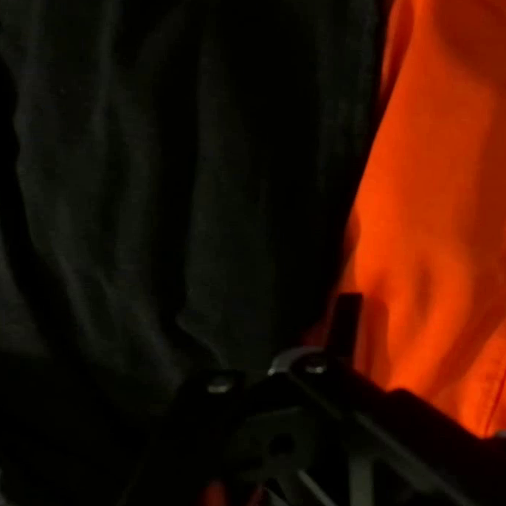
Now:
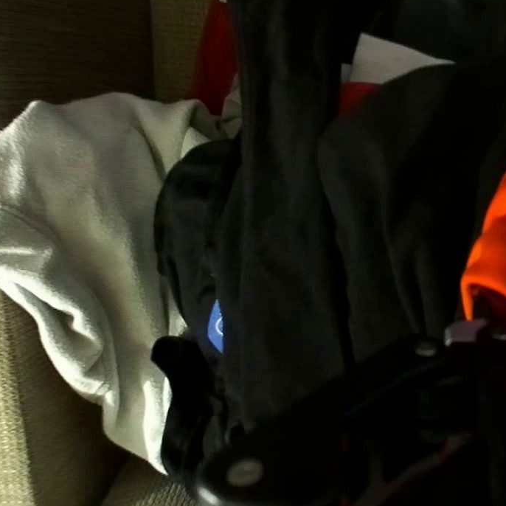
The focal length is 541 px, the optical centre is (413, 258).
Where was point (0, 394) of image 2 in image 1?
out of view
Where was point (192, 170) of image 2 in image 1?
out of view
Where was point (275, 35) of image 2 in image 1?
out of view
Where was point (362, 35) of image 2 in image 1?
out of view
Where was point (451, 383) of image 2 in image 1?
on the gripper
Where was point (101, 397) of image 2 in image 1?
out of view
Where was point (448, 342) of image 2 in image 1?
on the gripper
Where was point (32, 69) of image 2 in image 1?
out of view
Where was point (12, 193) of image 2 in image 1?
out of view
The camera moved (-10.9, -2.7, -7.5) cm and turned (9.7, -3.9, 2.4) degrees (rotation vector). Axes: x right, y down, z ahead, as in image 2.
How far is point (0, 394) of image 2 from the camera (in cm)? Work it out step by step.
Match in image 1: out of view, so can't triangulate
Depth: about 44.0 cm
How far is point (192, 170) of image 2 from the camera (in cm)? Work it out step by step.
Match in image 1: out of view, so can't triangulate
Depth: about 40.8 cm
